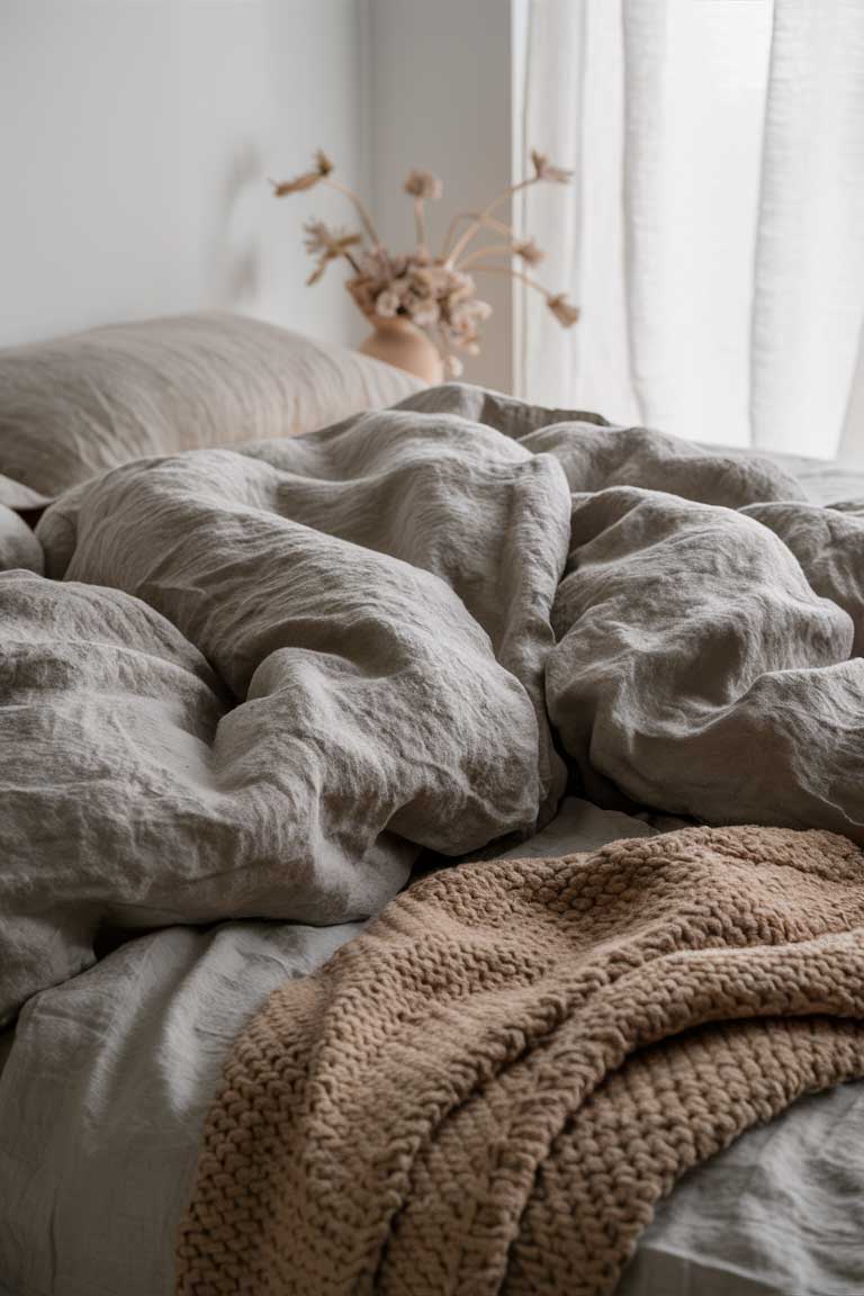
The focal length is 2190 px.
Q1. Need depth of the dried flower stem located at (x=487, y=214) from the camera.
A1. 282.3 centimetres

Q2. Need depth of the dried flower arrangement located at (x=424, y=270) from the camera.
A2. 263.9 centimetres

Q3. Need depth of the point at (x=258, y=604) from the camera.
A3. 156.8 centimetres

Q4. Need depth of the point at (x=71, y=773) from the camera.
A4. 143.4 centimetres

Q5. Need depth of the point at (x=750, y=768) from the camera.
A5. 150.8 centimetres

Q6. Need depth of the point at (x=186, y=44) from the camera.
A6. 252.4 centimetres

